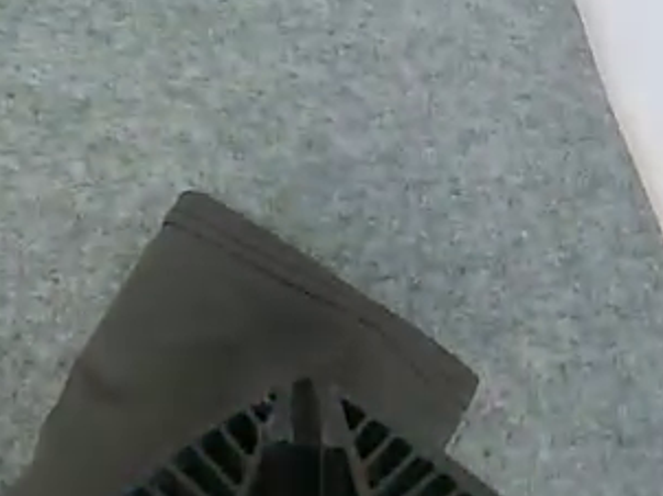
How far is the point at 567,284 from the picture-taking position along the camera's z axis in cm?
50.7

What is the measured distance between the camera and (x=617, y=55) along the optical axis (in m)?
0.57

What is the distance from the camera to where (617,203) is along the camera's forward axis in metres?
0.55

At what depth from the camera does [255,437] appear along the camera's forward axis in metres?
0.12

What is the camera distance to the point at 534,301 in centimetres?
49.5

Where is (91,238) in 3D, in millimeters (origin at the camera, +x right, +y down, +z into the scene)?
(-101, -4, 424)

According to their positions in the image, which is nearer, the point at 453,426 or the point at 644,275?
the point at 453,426

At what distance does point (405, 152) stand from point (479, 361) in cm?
11.5

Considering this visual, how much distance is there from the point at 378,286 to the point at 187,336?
0.348 feet

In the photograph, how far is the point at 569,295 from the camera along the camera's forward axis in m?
0.51

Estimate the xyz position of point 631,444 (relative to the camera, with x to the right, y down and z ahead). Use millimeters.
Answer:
(147, 97, 478)

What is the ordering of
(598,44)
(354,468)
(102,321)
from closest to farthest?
(354,468) < (102,321) < (598,44)

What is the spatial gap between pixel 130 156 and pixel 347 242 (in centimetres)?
10.7

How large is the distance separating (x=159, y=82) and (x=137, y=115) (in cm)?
2.3

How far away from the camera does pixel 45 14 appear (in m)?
0.47

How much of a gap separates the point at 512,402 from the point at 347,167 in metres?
0.14

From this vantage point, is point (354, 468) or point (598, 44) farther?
point (598, 44)

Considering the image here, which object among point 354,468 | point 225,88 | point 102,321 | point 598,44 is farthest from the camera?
point 598,44

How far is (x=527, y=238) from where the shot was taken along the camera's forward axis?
51.2 centimetres

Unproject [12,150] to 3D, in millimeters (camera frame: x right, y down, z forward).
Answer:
(-135, -41, 429)

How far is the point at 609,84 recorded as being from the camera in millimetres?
586

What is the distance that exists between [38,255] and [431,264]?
0.597 ft

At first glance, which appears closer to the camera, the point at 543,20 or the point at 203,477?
the point at 203,477
